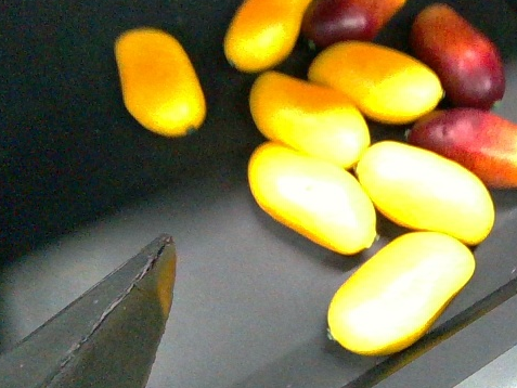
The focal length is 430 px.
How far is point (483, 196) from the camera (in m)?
0.337
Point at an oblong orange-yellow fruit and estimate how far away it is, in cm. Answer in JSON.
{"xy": [160, 86], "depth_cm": 36.1}
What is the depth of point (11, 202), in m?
0.371
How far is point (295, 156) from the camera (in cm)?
34.9
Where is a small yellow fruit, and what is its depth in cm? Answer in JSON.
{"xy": [397, 294], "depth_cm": 29.7}
